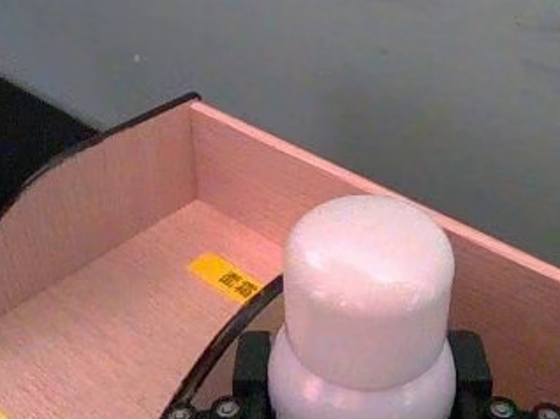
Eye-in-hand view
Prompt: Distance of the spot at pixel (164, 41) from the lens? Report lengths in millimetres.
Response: I'd estimate 461 millimetres.

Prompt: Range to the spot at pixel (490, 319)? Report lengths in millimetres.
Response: Somewhere near 249 millimetres.

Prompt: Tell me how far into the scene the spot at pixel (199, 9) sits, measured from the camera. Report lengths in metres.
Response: The spot at pixel (199, 9) sits about 0.42 metres away.

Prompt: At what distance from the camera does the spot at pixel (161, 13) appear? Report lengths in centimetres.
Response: Estimated at 45 centimetres.

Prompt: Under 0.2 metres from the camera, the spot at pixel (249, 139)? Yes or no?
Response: No

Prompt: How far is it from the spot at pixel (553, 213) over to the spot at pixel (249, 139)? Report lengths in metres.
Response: That's roughly 0.15 metres.

